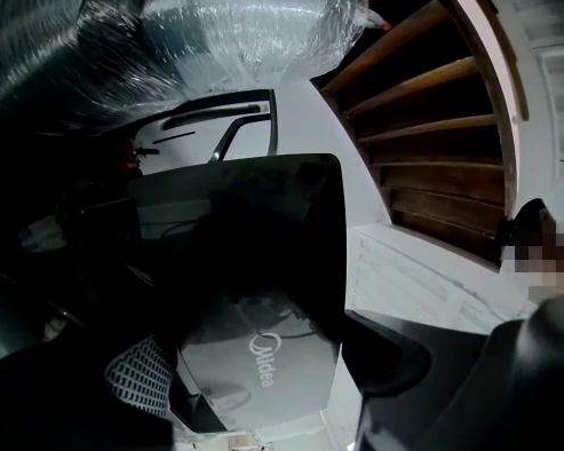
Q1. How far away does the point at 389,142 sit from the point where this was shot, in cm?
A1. 130.7cm

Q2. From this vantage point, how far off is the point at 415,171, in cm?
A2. 126.0cm

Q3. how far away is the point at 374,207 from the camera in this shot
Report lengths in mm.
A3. 1829mm

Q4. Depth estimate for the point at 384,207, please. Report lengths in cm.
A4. 184.8cm

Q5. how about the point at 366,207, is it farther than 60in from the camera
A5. yes

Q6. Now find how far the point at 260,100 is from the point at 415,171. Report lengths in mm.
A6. 1331mm

